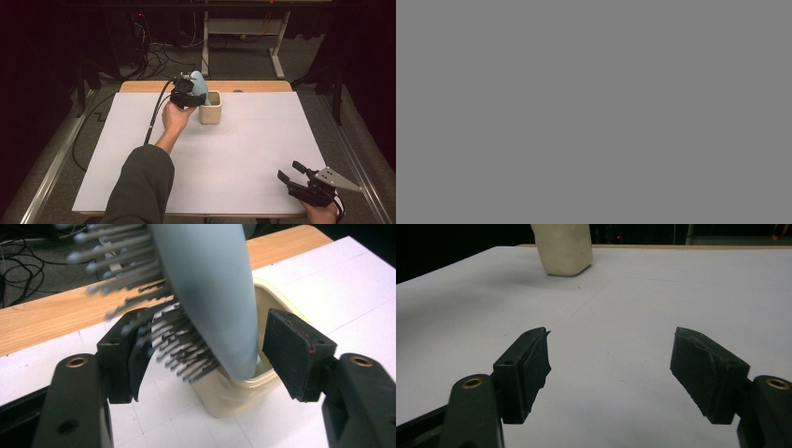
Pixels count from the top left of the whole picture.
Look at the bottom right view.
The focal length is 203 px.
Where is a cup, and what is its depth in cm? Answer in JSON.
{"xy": [564, 248], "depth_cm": 32.9}
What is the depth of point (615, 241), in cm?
178.1
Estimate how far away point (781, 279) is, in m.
0.254
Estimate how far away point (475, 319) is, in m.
0.290
